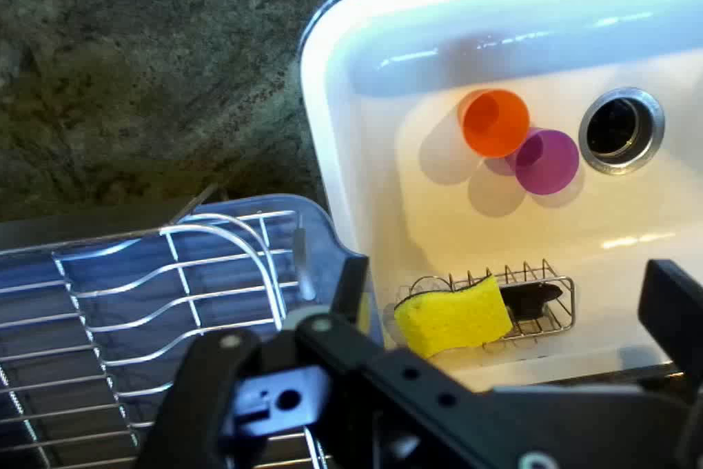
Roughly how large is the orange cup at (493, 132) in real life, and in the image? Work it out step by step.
Actual span ≈ 7.9 cm
Opposite edges: (493, 89), (493, 157)
Span in pixels = 157 - 89 = 68 px
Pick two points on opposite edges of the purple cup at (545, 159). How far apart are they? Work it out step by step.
Actual span ≈ 8.0 cm
Opposite edges: (523, 186), (567, 135)
Span in pixels = √((567 - 523)² + (186 - 135)²) = 67 px
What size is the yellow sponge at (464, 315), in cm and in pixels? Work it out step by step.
Actual span ≈ 11.5 cm
Opposite edges: (401, 331), (504, 306)
Span in pixels = √((504 - 401)² + (331 - 306)²) = 106 px
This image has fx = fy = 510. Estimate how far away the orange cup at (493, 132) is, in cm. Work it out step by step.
Depth = focal length × actual span / span in pixels = 510 × 7.9 / 68 = 59.2 cm
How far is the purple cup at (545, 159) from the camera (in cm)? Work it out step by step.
Depth = focal length × actual span / span in pixels = 510 × 8.0 / 67 = 60.9 cm
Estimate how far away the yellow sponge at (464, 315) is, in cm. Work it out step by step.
Depth = focal length × actual span / span in pixels = 510 × 11.5 / 106 = 55.3 cm
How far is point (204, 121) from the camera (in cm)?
40.9
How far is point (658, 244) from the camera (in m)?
0.69
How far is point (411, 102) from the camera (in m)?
0.62
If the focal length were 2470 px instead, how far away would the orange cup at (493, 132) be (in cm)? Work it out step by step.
Depth = focal length × actual span / span in pixels = 2470 × 7.9 / 68 = 287.0 cm
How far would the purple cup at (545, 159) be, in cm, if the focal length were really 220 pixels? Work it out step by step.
Depth = focal length × actual span / span in pixels = 220 × 8.0 / 67 = 26.3 cm
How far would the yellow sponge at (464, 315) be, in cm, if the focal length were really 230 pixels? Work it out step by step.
Depth = focal length × actual span / span in pixels = 230 × 11.5 / 106 = 25.0 cm
